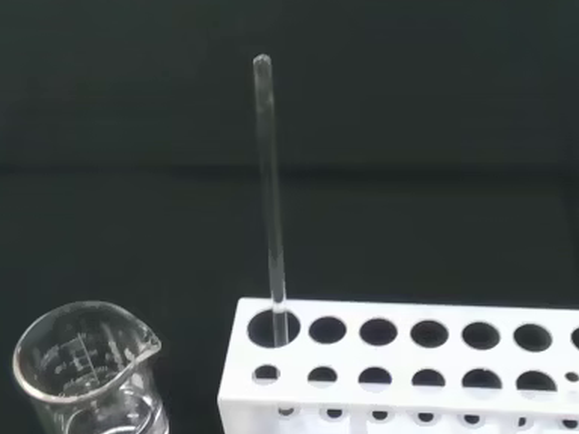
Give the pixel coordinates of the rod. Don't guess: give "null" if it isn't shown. <269, 192>
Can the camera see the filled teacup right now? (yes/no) No
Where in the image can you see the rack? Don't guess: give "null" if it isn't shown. <431, 421>
